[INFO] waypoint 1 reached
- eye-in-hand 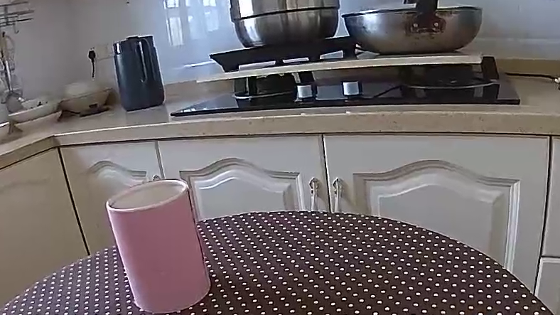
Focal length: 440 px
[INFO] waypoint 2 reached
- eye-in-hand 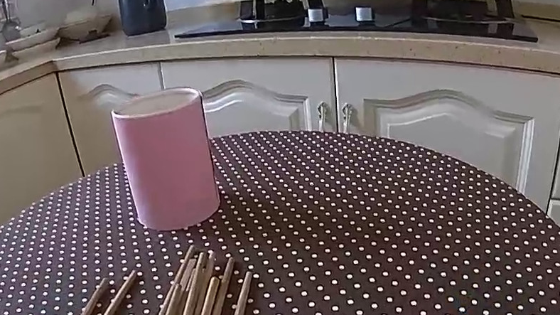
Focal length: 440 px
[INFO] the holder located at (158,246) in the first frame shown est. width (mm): 78
